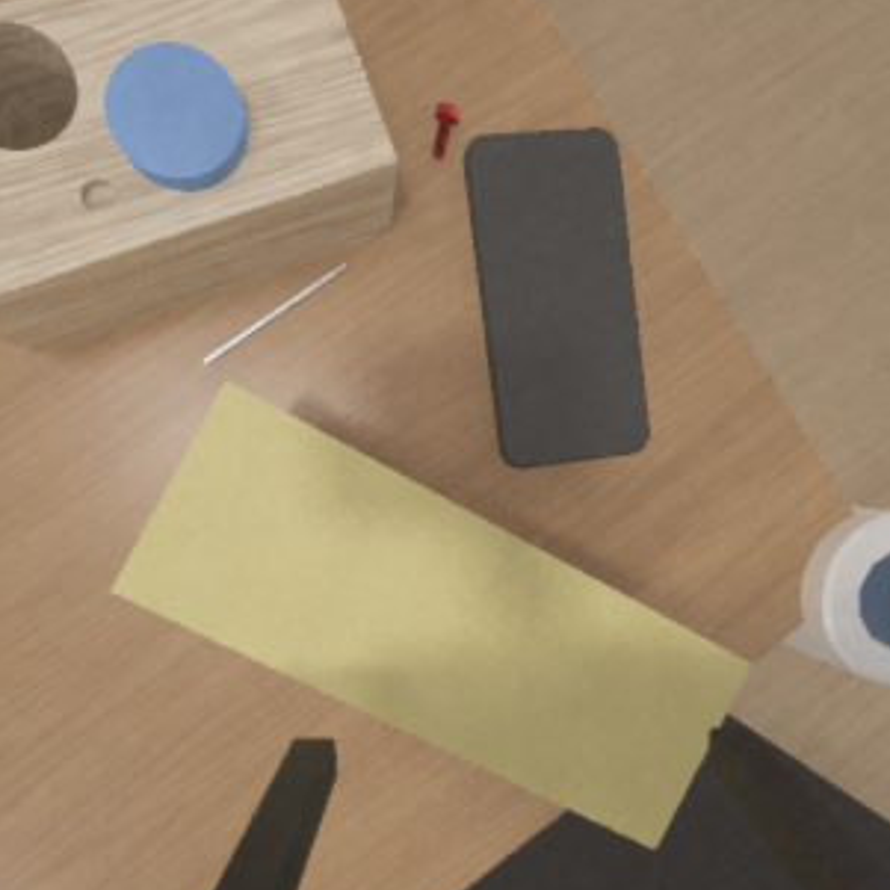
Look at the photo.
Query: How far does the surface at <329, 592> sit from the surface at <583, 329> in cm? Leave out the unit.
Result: 20.3
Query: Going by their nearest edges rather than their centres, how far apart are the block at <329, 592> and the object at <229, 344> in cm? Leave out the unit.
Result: 3.8
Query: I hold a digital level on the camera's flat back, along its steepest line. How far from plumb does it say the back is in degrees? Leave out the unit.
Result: 83
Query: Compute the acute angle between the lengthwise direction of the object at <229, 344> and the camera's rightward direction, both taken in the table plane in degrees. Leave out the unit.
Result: 36
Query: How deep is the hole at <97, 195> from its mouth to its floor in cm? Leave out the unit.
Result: 0.6
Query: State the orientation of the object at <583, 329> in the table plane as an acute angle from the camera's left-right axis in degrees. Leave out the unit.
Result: 83
